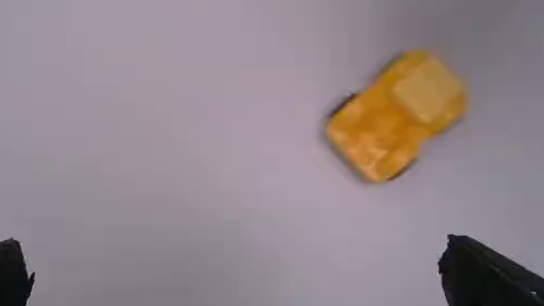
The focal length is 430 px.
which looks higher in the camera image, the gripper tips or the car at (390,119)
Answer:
the car at (390,119)
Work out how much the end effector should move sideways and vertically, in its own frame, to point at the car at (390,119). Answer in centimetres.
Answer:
right by 10.5, down by 6.2
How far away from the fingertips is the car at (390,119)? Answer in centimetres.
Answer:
22.2
